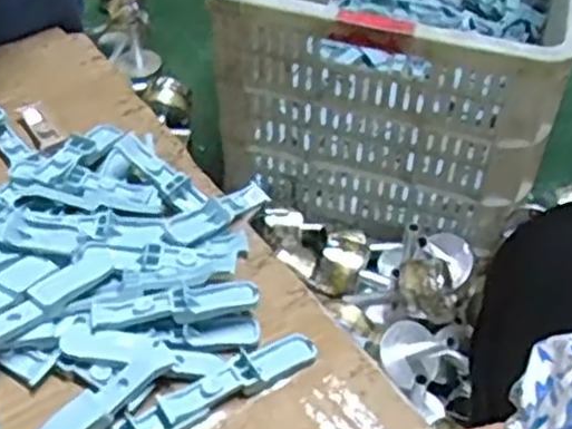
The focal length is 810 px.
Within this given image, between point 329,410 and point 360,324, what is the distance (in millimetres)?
307

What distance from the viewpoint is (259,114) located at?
86.3cm

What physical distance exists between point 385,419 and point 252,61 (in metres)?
0.438

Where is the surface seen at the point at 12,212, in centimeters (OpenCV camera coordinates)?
(-17.7, -0.1, 53.1)

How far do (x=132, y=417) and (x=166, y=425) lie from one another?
0.020 m

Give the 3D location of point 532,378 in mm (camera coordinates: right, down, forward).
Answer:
(107, 71, 350)

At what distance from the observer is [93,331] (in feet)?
1.592

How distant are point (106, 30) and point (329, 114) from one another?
47.4 cm

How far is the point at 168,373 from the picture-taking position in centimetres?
47.8

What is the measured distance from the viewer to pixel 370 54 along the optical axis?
2.504ft

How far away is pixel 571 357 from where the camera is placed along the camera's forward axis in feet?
1.091

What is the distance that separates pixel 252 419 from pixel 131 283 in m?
0.113

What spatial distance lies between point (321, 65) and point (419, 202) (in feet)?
0.654

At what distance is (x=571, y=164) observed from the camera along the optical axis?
105.1 centimetres

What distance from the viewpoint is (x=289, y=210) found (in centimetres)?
91.5

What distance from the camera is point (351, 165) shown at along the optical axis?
888mm

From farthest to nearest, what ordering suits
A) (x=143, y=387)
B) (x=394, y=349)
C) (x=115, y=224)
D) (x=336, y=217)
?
1. (x=336, y=217)
2. (x=394, y=349)
3. (x=115, y=224)
4. (x=143, y=387)

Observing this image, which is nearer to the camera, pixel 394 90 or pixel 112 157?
pixel 112 157

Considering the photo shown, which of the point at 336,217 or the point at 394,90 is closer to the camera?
the point at 394,90

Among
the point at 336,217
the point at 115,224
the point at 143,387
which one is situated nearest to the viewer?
the point at 143,387

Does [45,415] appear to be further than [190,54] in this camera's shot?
No

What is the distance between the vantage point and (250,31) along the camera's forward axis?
783 millimetres

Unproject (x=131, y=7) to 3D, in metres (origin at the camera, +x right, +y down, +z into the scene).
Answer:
(-0.227, -0.304, 1.196)
